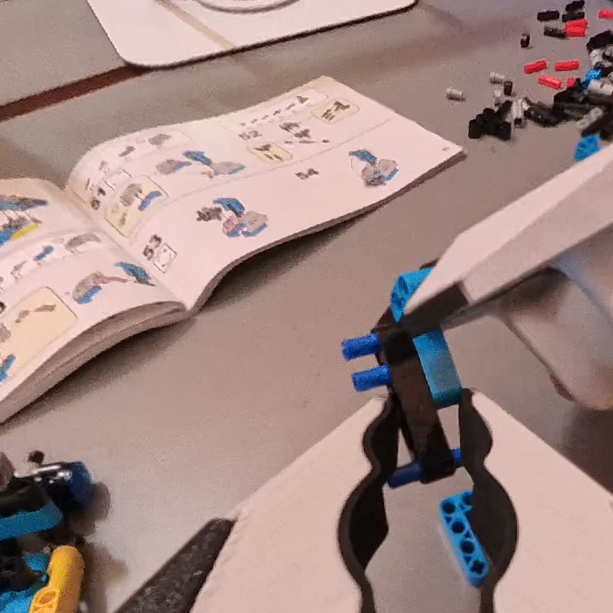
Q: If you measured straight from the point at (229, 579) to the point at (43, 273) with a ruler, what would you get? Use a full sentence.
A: The distance from the point at (229, 579) to the point at (43, 273) is 23.8 cm.
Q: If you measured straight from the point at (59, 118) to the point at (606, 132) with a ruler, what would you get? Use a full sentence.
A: The distance from the point at (59, 118) to the point at (606, 132) is 33.2 cm.
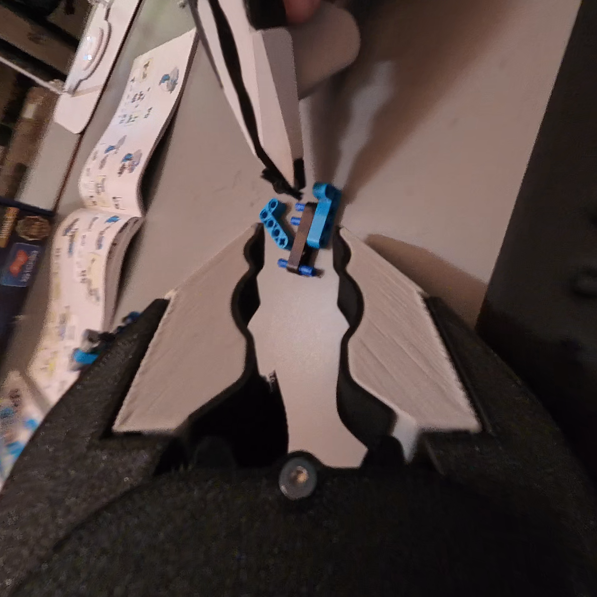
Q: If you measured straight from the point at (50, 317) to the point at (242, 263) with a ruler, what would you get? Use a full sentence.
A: The distance from the point at (50, 317) to the point at (242, 263) is 35.2 cm.
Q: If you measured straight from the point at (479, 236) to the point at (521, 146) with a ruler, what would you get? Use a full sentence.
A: The distance from the point at (479, 236) to the point at (521, 146) is 3.8 cm.
